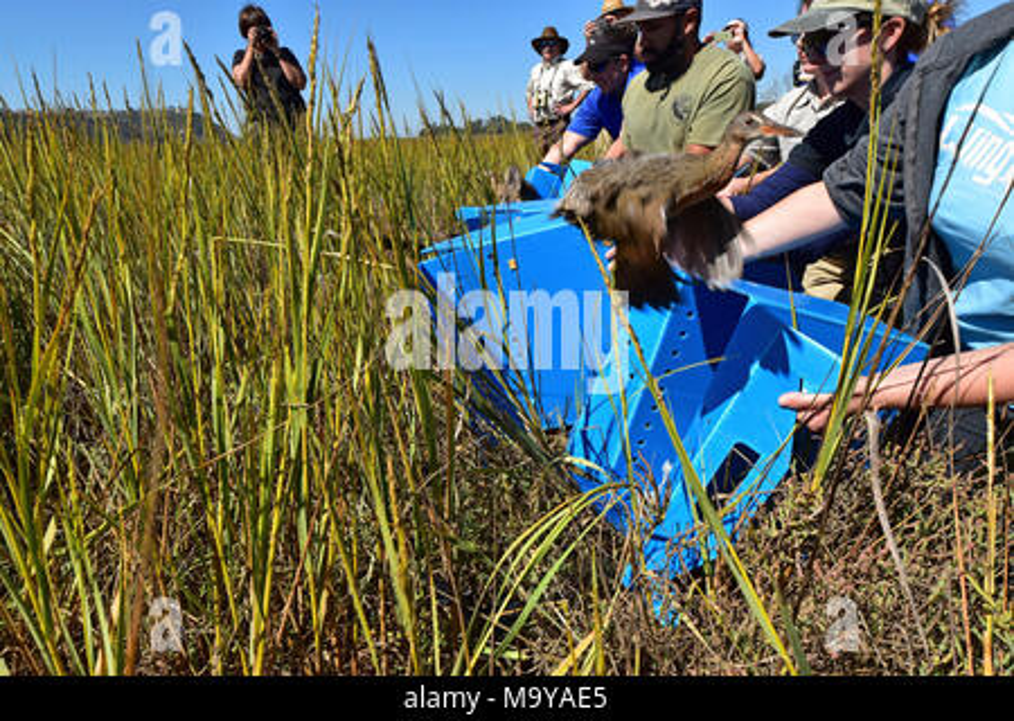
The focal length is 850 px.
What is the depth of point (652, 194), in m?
1.111
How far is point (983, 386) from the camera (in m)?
0.964
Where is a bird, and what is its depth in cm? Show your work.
Location: (668, 212)
Endpoints: (596, 237), (798, 134)
Size in the image = sqrt((798 - 596)^2 + (237 - 134)^2) = 227 px
Actual size ≈ 30.3 cm
Distance from the camera = focal length * actual size / size in the image = 850 * 30.3 / 227 = 113.5 cm
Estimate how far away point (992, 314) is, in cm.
111.0
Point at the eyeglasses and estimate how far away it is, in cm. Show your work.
Location: (823, 39)
Endpoints: (801, 46), (866, 25)
Size in the image = sqrt((866 - 801)^2 + (46 - 25)^2) = 68 px
Actual size ≈ 12.0 cm
Distance from the camera = focal length * actual size / size in the image = 850 * 12.0 / 68 = 150.0 cm
